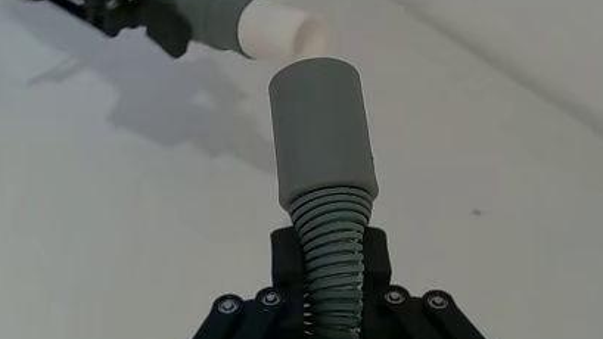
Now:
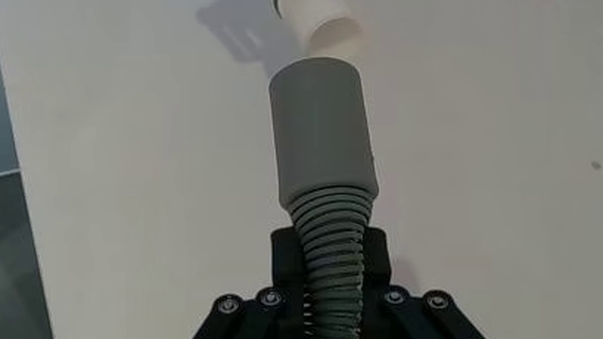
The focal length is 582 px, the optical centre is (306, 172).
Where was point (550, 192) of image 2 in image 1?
[414, 243]
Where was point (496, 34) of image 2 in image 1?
hidden
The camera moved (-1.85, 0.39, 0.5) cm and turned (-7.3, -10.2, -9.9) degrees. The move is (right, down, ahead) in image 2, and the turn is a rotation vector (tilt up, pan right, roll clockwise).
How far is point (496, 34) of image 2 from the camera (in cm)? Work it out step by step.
Match in image 1: hidden, so can't triangulate
Depth by eye: about 41.1 cm
